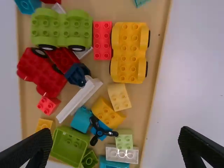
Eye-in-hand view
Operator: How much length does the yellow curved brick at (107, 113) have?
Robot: 6.3 cm.
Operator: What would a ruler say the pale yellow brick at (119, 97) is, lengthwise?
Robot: 4.7 cm.
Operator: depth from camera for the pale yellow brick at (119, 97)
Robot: 23.8 cm.
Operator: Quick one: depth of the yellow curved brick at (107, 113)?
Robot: 24.6 cm.
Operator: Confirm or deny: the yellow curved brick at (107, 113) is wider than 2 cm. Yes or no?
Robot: Yes.
